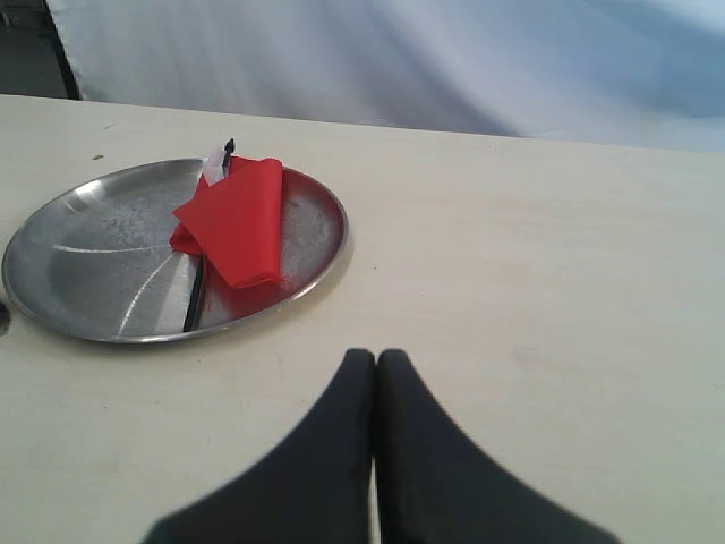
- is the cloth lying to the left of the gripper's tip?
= yes, it's off to the left.
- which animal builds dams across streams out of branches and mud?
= beavers are the ones that build dams.
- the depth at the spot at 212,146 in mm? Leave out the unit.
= 598
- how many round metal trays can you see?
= just one
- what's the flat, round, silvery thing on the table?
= it looks like a metal tray or plate.
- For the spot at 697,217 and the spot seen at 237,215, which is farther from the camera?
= spot at 697,217
